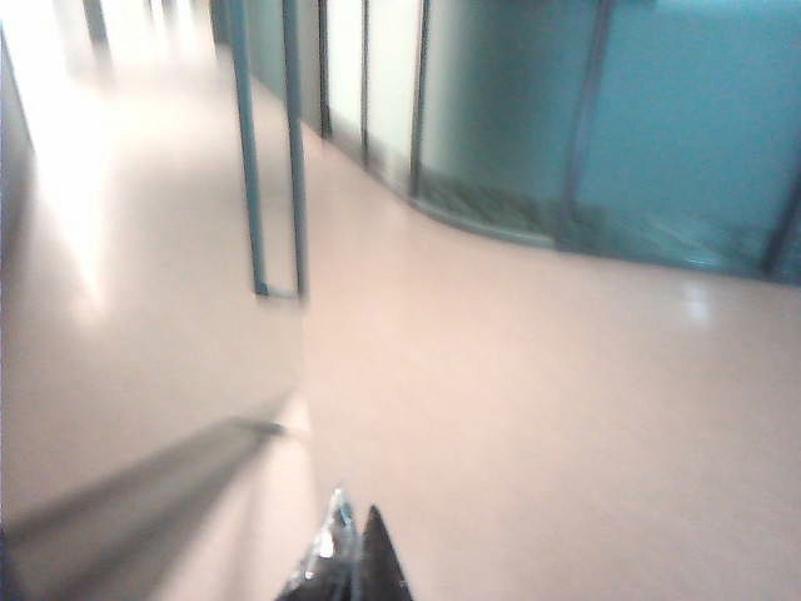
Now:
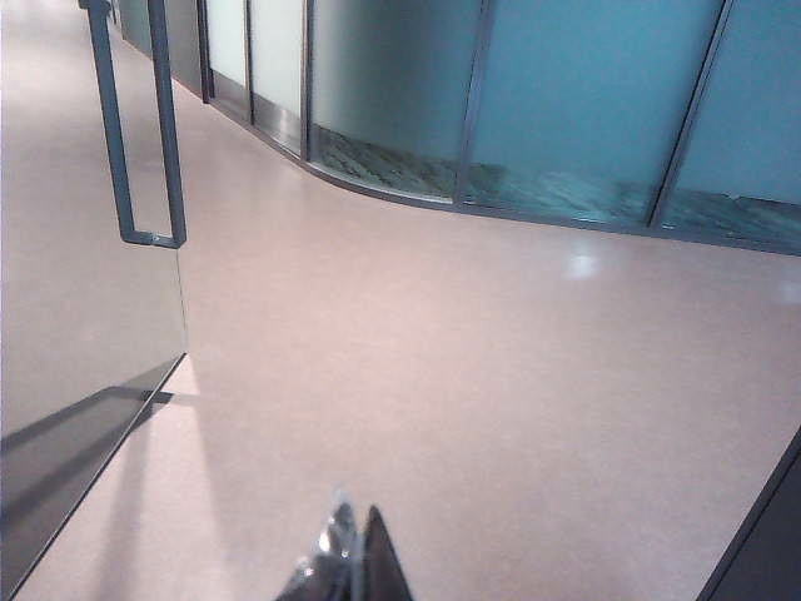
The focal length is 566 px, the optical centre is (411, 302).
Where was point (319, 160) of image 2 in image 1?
[424, 197]
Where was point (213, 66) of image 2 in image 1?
[331, 105]
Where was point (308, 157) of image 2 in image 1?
[414, 193]
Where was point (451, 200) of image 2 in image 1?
[551, 238]
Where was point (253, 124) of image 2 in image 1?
[365, 161]
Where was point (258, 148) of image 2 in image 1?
[368, 184]
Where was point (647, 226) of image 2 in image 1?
[765, 271]
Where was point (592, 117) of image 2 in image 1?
[705, 157]
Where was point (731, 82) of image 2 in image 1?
out of view
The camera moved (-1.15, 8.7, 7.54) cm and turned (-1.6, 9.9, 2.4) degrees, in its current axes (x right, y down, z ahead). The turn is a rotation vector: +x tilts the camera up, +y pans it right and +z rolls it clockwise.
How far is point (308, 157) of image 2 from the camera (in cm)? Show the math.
In image 1: (414, 193)
Lens distortion: small
With the camera's turn undone = (414, 193) rotated by (1.6, -9.9, -2.4) degrees = (310, 177)
Disparity in y = 177 - 157 = 20 px
Pixels from centre = 177 - 302 = -125 px
Depth = (focal length * move down - pixels from centre * move ahead) / disparity = (566 * 8.7 - (-125) * 7.54) / 20 = (4924.2 - (-942.5)) / 20 = 5866.7 / 20 = 293.3 cm
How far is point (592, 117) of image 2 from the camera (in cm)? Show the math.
In image 1: (705, 157)
Lens distortion: small
With the camera's turn undone = (705, 157) rotated by (1.6, -9.9, -2.4) degrees = (586, 141)
Disparity in y = 141 - 117 = 24 px
Pixels from centre = 141 - 302 = -161 px
Depth = (focal length * move down - pixels from centre * move ahead) / disparity = (566 * 8.7 - (-161) * 7.54) / 24 = (4924.2 - (-1213.94)) / 24 = 6138.14 / 24 = 255.8 cm
